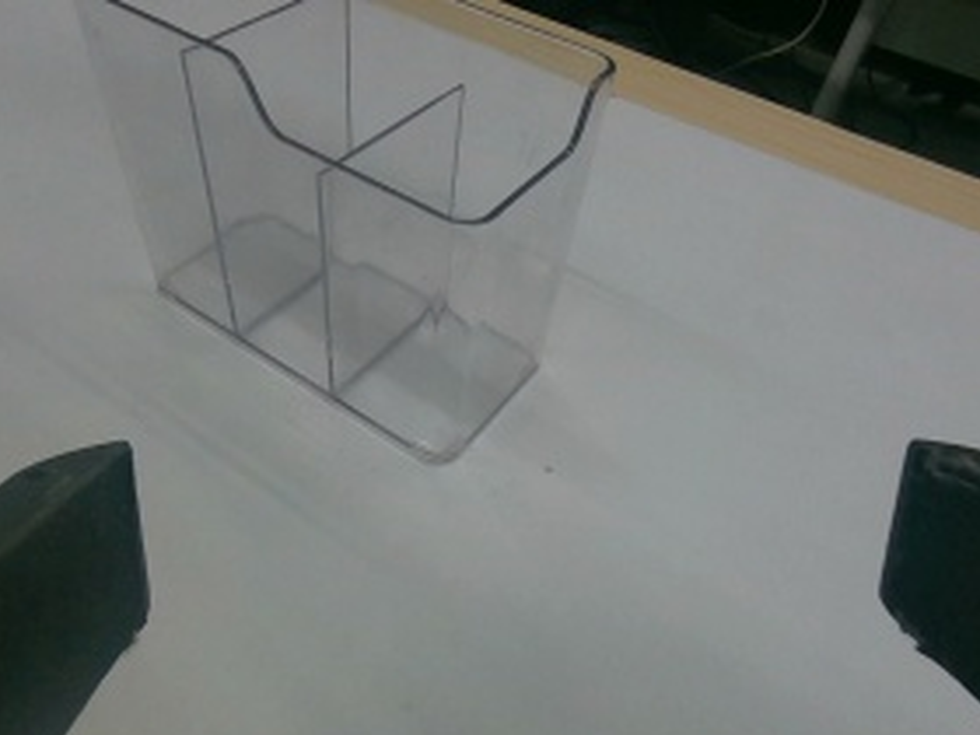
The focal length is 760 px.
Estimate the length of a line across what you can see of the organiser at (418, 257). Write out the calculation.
Physical size ≈ 12.9 cm
Opposite edges: (120, 147), (561, 260)
Apparent size = sqrt((561 - 120)^2 + (260 - 147)^2) = 455 px
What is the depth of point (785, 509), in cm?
22.2
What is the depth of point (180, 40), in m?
0.172
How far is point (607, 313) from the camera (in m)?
0.270
